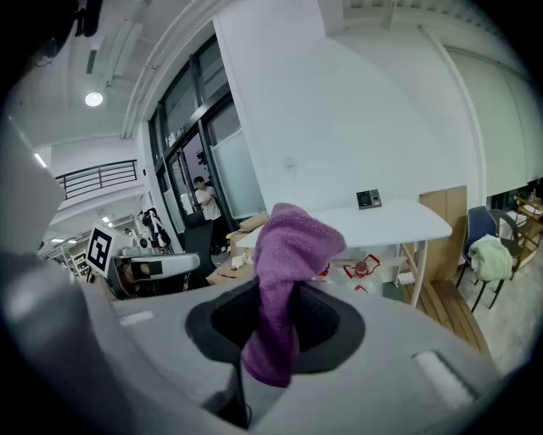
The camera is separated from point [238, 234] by 1.29 m.
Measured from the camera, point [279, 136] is 1.12 m away.
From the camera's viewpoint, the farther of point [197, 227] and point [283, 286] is point [197, 227].
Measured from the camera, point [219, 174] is 2.01 m away.
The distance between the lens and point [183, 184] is 2.45 m.
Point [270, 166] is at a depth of 1.25 m.
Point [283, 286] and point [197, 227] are 1.54 m apart.
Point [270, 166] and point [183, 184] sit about 2.29 m from each other.
